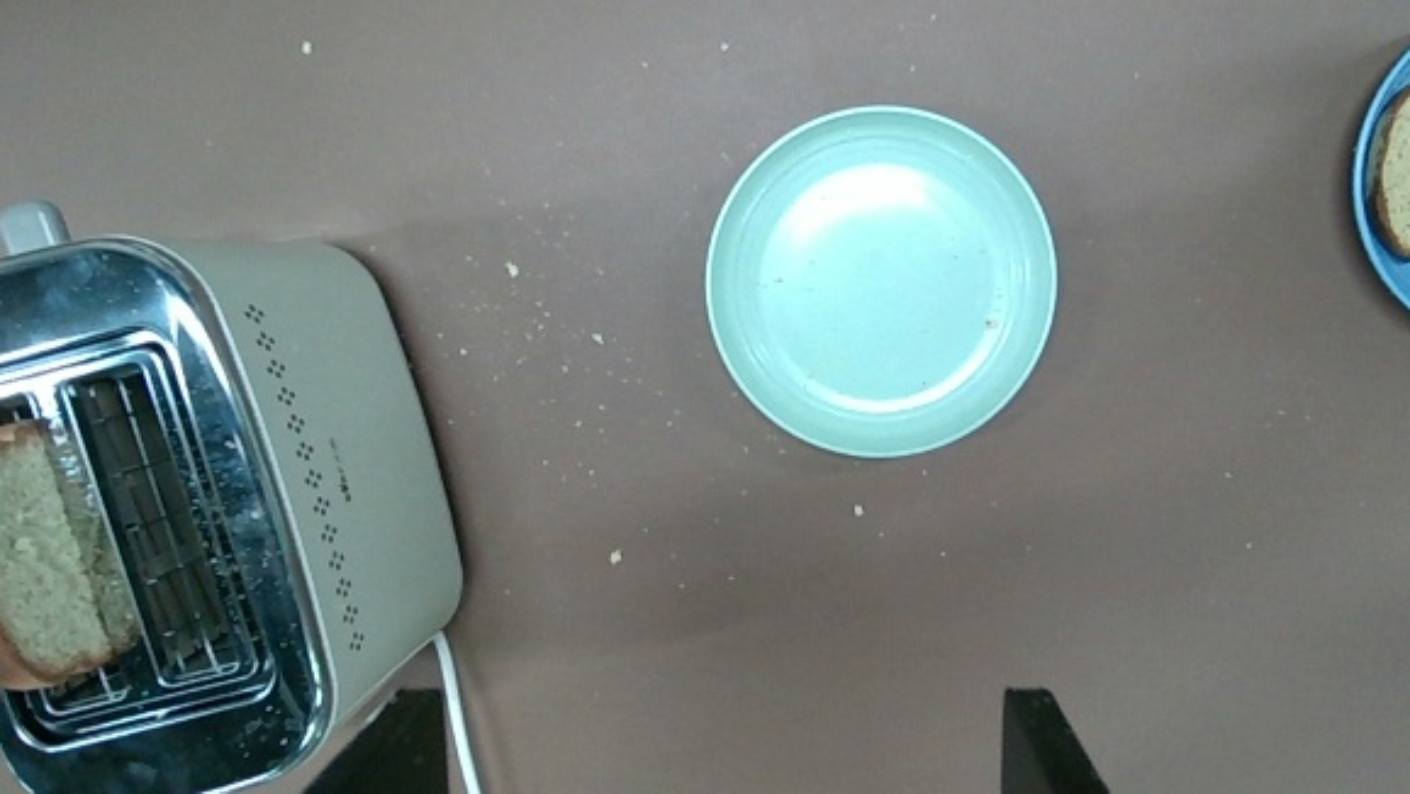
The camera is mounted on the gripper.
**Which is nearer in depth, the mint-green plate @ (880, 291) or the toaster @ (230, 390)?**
the toaster

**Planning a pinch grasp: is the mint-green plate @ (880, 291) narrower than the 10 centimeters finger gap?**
no

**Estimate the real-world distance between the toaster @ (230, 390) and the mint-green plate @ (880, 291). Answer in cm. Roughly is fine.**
33 centimeters

